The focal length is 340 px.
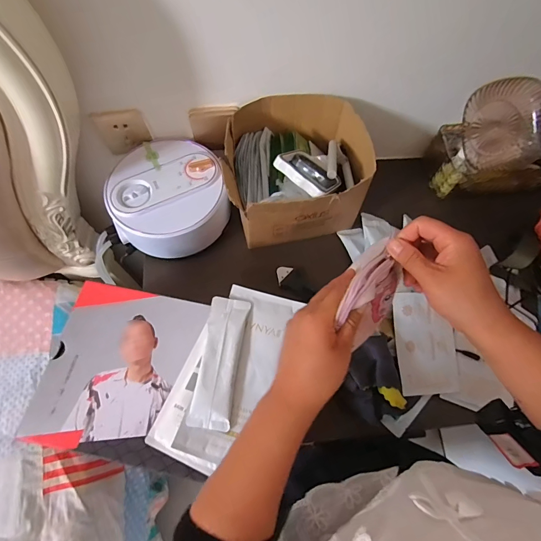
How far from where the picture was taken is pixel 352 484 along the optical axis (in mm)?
351

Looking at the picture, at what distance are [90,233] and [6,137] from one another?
0.294 m

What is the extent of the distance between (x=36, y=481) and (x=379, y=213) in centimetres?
88.6

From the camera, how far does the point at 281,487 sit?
0.913 feet

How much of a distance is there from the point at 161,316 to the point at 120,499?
61.3cm

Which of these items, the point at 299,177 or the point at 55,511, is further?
the point at 55,511

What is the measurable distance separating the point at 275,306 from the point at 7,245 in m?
0.522

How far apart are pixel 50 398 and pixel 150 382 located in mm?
118

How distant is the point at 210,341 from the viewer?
434 millimetres

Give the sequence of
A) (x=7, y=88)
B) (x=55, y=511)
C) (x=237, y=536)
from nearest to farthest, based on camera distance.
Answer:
(x=237, y=536) < (x=7, y=88) < (x=55, y=511)

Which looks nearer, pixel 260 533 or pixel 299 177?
pixel 260 533

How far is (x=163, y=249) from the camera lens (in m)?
0.573

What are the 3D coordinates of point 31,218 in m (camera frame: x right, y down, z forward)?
(-0.434, -0.094, 0.616)

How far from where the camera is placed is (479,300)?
0.291 m

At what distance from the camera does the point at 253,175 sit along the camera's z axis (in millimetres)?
566

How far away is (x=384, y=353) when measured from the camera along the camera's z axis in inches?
19.64

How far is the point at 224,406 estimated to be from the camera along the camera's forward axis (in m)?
0.405

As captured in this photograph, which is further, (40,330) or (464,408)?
(40,330)

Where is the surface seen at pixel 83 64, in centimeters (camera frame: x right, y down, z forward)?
(-30.9, -34.0, 56.1)

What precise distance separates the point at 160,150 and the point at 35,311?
46.9 cm

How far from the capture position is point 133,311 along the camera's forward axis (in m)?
0.463

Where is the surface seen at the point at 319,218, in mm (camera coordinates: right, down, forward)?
(79, -84, 551)

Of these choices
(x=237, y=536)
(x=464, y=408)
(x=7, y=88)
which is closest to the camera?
(x=237, y=536)
